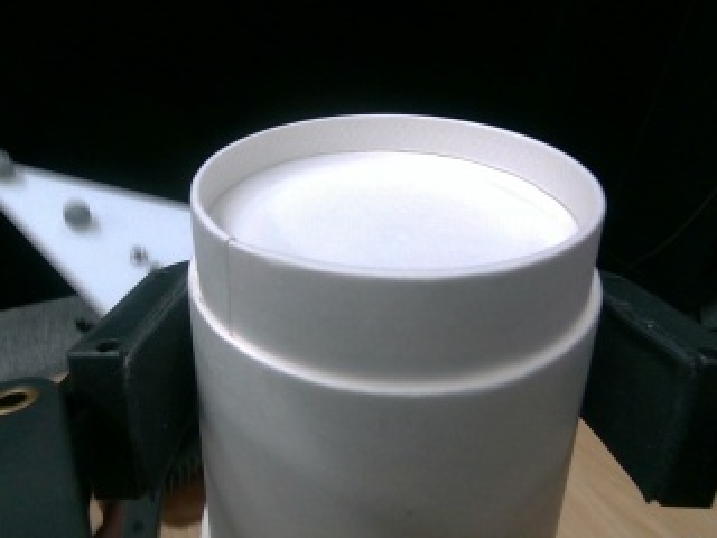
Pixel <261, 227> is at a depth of 7.5 cm.
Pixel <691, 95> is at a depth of 121.6 cm.
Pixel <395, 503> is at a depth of 6.4 cm.
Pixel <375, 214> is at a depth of 8.0 cm.
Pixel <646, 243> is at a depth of 143.9 cm.
